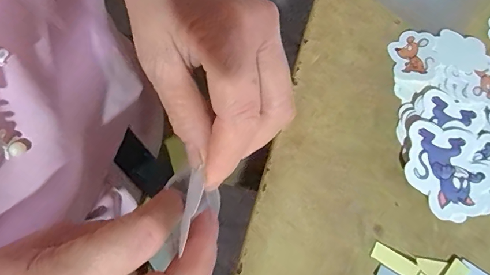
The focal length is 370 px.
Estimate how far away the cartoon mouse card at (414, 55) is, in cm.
27.5
